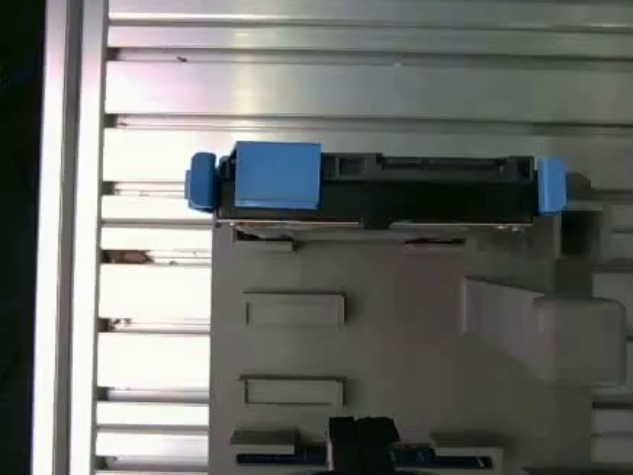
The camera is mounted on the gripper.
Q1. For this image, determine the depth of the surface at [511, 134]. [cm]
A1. Somewhere near 33.8 cm.

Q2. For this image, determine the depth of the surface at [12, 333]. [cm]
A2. Somewhere near 116.8 cm.

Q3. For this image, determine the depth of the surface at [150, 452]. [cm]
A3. Somewhere near 33.6 cm.

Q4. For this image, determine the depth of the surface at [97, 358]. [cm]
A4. Somewhere near 33.9 cm.

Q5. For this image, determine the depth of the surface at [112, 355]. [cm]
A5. Somewhere near 33.7 cm.

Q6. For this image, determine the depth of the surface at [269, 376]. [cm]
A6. Somewhere near 32.5 cm.

